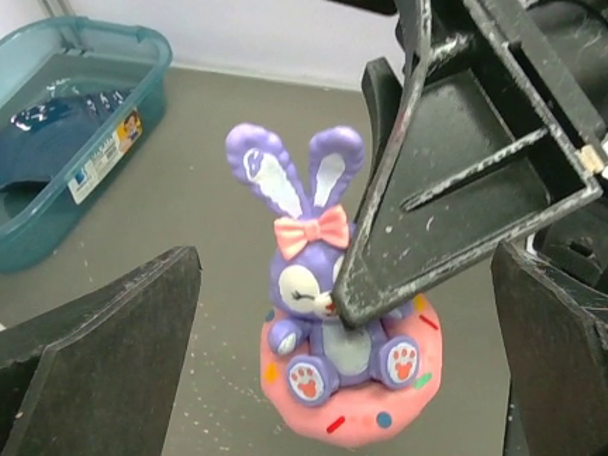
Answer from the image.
<question>Between the spot at pixel (352, 283) and the spot at pixel (64, 13), what's closest to the camera?
a. the spot at pixel (352, 283)
b. the spot at pixel (64, 13)</question>
<answer>a</answer>
<question>Depth of the spot at pixel (346, 20) from the viewer?
a. 68 in
b. 18 in
c. 28 in
d. 43 in</question>
<answer>c</answer>
<question>How far off is the spot at pixel (69, 193) from whoever took this picture?
a. 37 in
b. 23 in</question>
<answer>b</answer>
<question>please estimate depth for the spot at pixel (560, 401)
a. 4 in
b. 2 in</question>
<answer>a</answer>
<question>Measure the straight-line distance from the spot at pixel (69, 193) to the spot at pixel (341, 263).
a. 77 in
b. 39 in
c. 10 in
d. 20 in</question>
<answer>d</answer>
<question>What's the camera depth reading for the spot at pixel (341, 263)?
a. 13 in
b. 6 in</question>
<answer>b</answer>
